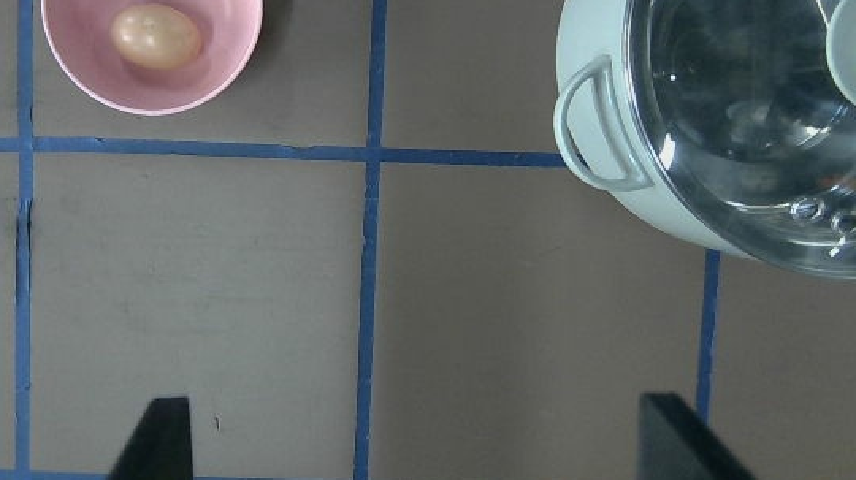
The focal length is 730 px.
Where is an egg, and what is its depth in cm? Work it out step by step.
Position in the image: (156, 37)
Edge pixels: (111, 36), (200, 36)
Span in the image = 200 - 111 = 89 px
Real span ≈ 5.8 cm
Depth = focal length · real span / span in the image = 730 · 5.8 / 89 = 47.6 cm
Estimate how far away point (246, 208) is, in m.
0.51
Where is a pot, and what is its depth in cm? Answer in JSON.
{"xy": [706, 40], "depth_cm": 45.7}
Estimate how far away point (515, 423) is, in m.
0.52
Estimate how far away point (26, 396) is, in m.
0.52
